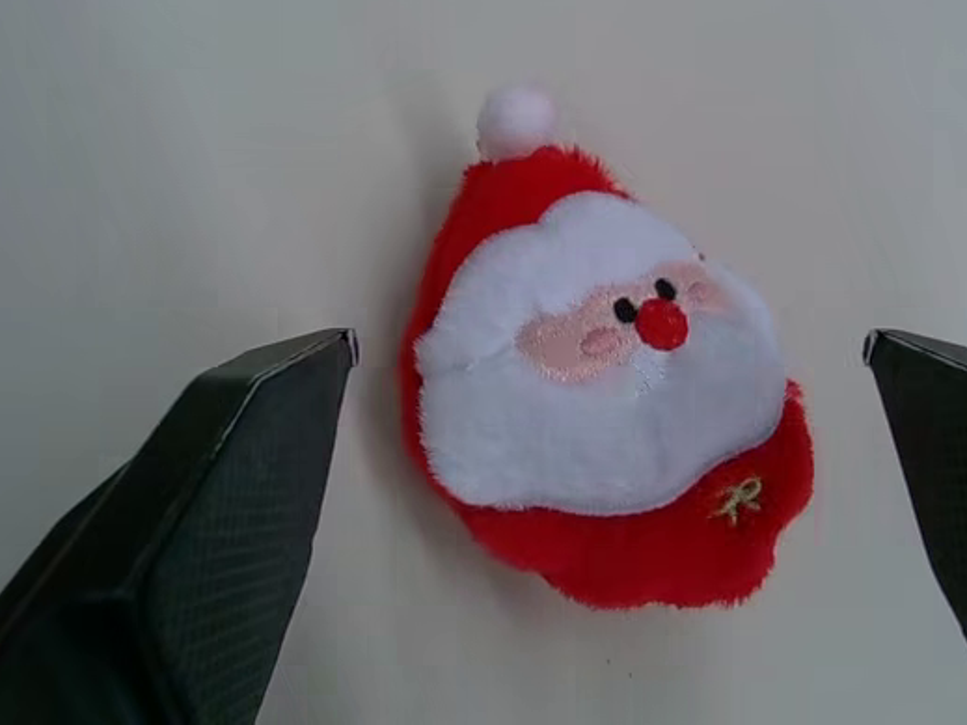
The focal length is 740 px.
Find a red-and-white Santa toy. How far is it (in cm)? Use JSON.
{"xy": [602, 399], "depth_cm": 11.4}
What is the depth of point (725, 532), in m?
0.118
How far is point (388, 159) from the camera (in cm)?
15.2
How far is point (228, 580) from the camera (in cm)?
6.5
